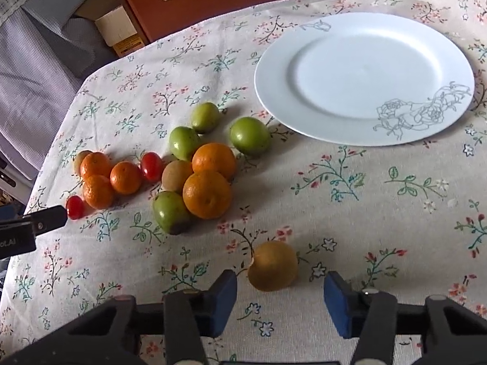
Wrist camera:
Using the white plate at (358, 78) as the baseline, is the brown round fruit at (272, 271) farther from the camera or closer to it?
closer
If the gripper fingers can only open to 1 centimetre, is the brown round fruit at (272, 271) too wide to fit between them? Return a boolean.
True
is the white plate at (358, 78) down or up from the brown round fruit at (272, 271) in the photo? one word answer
up
